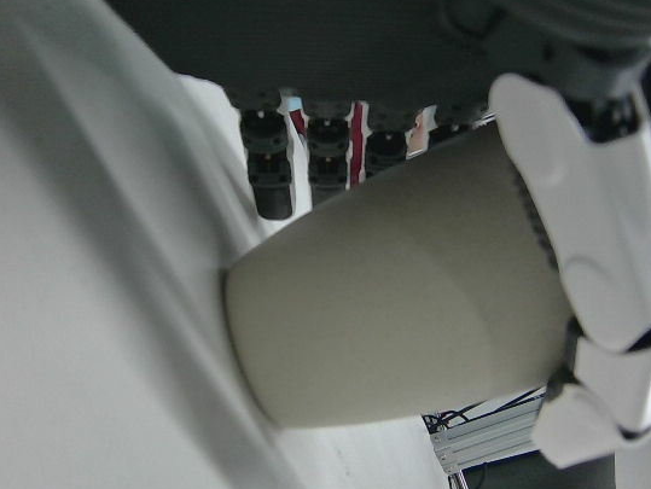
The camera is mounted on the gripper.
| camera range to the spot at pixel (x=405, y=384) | 14.3cm |
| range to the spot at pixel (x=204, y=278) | 15.5cm |
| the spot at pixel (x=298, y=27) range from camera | 8.7cm |
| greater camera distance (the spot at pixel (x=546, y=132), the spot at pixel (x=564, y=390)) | the spot at pixel (x=564, y=390) |
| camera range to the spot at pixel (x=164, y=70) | 19.2cm |
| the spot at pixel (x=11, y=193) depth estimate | 8.5cm |
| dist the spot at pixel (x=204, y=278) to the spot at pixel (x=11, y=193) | 7.4cm |
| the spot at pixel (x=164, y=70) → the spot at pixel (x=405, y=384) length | 13.2cm |
